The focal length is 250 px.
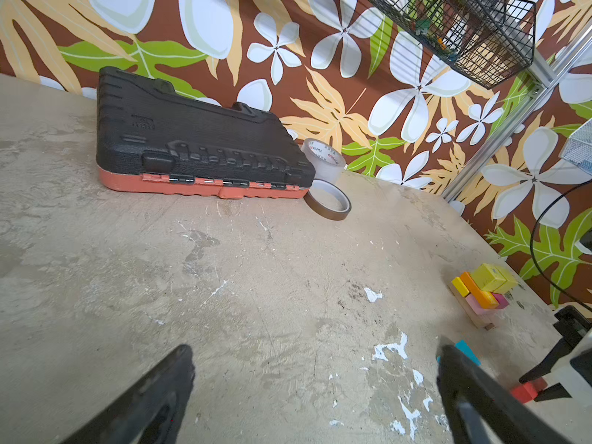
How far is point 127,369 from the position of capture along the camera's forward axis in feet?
0.595

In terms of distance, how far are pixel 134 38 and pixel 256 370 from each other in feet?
1.490

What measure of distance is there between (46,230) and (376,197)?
521 mm

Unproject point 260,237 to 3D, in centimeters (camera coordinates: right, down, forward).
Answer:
(-4.3, 1.8, 32.1)

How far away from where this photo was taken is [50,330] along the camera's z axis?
0.182 metres

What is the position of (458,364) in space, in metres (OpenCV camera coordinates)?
(0.054, 0.044, 0.079)

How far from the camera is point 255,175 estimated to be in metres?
0.336

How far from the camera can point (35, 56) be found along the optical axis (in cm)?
37.1

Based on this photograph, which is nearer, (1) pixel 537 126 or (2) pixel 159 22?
(2) pixel 159 22

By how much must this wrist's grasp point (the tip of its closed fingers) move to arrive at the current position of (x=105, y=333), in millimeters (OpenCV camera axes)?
(-143, 25, 97)

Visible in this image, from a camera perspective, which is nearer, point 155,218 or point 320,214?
point 155,218

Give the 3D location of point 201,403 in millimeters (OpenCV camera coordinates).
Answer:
(-66, 120, 184)

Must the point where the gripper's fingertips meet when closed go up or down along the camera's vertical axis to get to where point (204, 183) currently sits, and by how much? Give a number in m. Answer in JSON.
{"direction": "up", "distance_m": 0.093}

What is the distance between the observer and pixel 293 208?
0.397m

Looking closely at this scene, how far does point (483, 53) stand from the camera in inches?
20.73

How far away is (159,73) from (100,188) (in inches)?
9.44

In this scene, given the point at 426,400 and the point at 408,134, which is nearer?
the point at 426,400

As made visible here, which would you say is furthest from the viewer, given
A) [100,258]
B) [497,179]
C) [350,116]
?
[497,179]

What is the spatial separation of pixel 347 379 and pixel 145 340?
176 mm

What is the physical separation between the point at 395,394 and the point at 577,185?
72.1 cm

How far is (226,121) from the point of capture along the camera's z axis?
37.8 centimetres

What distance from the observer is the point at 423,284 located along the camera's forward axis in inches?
15.62

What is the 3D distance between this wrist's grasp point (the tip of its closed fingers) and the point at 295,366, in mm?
149

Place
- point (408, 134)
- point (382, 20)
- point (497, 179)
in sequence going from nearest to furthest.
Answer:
point (382, 20)
point (408, 134)
point (497, 179)

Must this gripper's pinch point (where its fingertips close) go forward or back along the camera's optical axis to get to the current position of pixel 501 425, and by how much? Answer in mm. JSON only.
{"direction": "back", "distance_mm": 34}

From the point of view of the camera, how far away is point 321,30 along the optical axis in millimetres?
433

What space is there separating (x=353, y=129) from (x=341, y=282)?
39.3 cm
